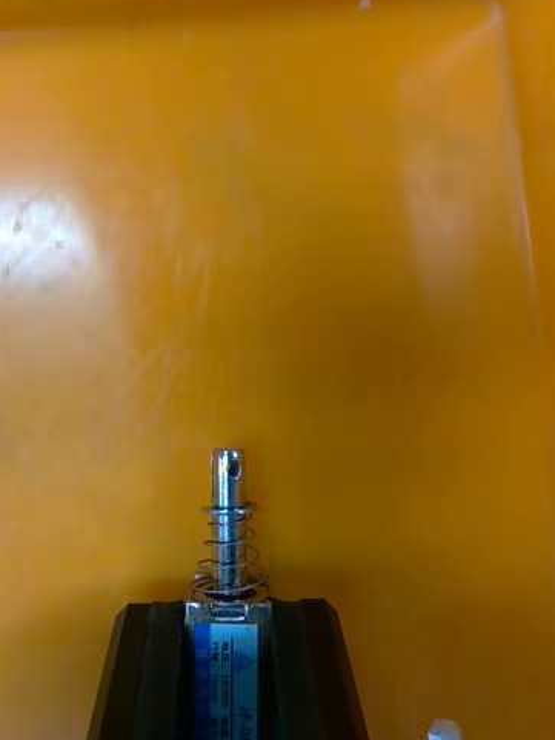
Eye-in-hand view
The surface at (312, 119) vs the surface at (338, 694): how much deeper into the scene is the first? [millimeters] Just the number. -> 26
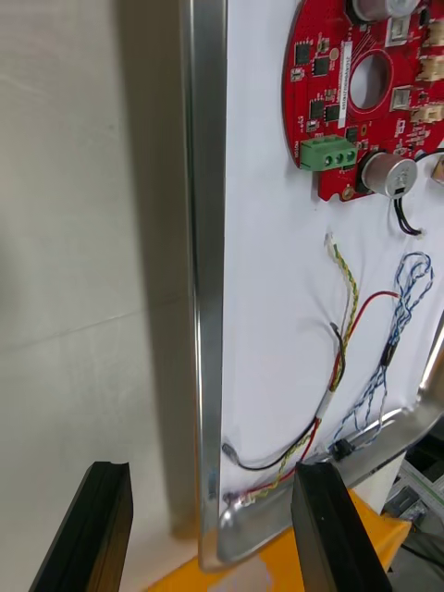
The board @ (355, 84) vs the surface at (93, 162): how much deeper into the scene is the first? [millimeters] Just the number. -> 21
